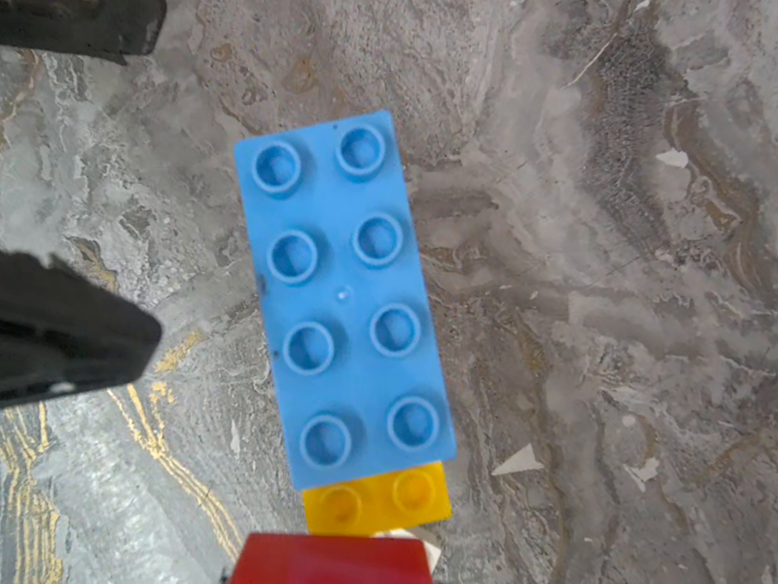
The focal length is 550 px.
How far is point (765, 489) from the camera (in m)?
0.221
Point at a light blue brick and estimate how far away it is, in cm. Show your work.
Position in the image: (341, 285)
Edge pixels: (263, 315), (424, 284)
Span in pixels = √((424 - 263)² + (315 - 284)²) = 164 px
Actual span ≈ 3.2 cm
Distance = focal length × actual span / span in pixels = 550 × 3.2 / 164 = 10.7 cm
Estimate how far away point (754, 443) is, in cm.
22.2
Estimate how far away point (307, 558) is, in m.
0.088
